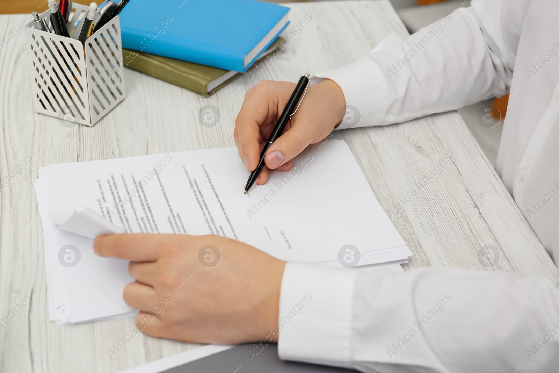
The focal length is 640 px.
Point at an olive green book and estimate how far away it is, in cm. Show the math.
Pixel: (187, 70)
Endpoints: (124, 66), (282, 47)
Apparent span = sqrt((282 - 124)^2 + (66 - 47)^2) = 159 px
Physical span ≈ 16.8 cm
Depth = focal length * physical span / apparent span = 640 * 16.8 / 159 = 67.6 cm
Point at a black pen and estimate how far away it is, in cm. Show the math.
Pixel: (281, 126)
Endpoints: (245, 193), (307, 73)
Apparent span = sqrt((307 - 245)^2 + (193 - 73)^2) = 135 px
Physical span ≈ 12.7 cm
Depth = focal length * physical span / apparent span = 640 * 12.7 / 135 = 60.2 cm
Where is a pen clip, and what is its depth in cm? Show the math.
Pixel: (301, 98)
Endpoints: (290, 118), (310, 80)
Apparent span = sqrt((310 - 290)^2 + (118 - 80)^2) = 43 px
Physical span ≈ 4.3 cm
Depth = focal length * physical span / apparent span = 640 * 4.3 / 43 = 64.0 cm
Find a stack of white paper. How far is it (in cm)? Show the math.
Pixel: (205, 207)
Endpoints: (46, 229), (378, 204)
Apparent span = sqrt((378 - 46)^2 + (229 - 204)^2) = 333 px
Physical span ≈ 28.4 cm
Depth = focal length * physical span / apparent span = 640 * 28.4 / 333 = 54.6 cm
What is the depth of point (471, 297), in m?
0.481
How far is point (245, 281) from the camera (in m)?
0.489
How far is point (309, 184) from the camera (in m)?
0.588
